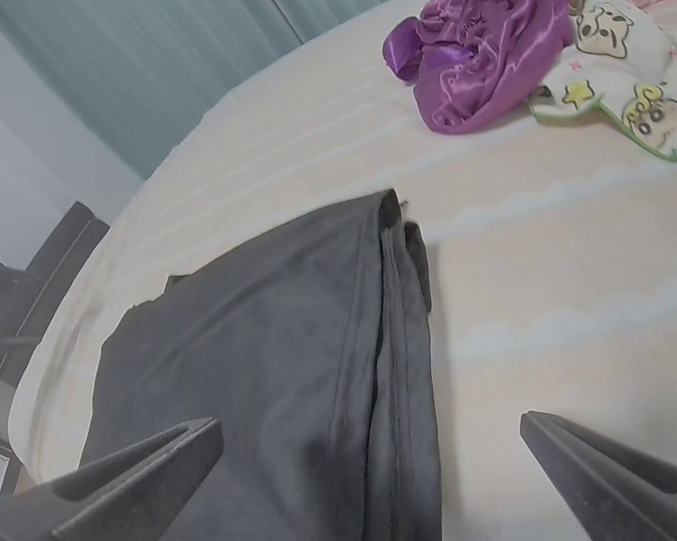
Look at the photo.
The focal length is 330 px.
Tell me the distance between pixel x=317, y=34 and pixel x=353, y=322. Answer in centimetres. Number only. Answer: 164.2
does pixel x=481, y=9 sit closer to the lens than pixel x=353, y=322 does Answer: no
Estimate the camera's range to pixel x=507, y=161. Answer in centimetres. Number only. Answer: 19.1
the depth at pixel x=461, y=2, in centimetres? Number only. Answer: 23.9
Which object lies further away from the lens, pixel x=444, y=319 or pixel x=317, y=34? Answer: pixel x=317, y=34
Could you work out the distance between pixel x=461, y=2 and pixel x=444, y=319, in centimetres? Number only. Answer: 29.6
